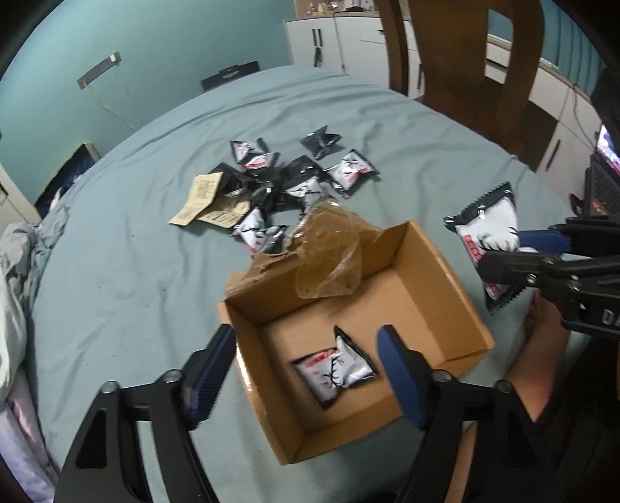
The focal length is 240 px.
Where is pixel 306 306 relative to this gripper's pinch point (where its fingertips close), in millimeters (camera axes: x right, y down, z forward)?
(-1, 7, 109)

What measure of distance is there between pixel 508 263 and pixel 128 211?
546mm

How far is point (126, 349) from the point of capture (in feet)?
0.743

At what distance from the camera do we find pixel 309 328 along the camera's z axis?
0.229 meters

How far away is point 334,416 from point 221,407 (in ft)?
0.354

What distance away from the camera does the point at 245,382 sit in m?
0.150

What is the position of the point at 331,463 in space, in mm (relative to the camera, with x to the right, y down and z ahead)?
(21, 179, 159)

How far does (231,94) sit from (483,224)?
80.0cm

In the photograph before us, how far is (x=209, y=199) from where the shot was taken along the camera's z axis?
0.309 metres

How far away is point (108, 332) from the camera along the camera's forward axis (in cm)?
24.0

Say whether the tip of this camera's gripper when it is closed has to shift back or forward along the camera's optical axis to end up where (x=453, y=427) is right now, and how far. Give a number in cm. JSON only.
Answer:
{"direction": "back", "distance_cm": 8.3}

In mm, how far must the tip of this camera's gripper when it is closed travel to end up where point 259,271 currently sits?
62

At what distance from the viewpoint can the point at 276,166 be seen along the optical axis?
13.87 inches

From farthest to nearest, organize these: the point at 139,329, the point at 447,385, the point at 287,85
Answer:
the point at 287,85, the point at 139,329, the point at 447,385

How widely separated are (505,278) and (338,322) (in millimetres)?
164

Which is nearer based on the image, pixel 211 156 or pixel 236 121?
pixel 211 156

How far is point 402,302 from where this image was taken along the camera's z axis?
0.230 meters

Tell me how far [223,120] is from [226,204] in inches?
13.14

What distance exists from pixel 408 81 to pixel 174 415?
753mm

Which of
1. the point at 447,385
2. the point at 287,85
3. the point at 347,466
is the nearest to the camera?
the point at 447,385

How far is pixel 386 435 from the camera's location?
167 mm

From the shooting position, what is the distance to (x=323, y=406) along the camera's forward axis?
19.1 cm

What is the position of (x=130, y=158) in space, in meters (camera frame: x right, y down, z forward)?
(-0.524, -0.312, 0.510)

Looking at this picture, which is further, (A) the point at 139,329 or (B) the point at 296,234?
(A) the point at 139,329

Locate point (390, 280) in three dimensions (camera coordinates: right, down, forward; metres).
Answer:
(0.087, 0.017, 0.242)

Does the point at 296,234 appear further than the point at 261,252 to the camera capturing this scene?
No

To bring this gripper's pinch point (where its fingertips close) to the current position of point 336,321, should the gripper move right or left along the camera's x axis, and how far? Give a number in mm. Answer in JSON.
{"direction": "right", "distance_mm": 28}
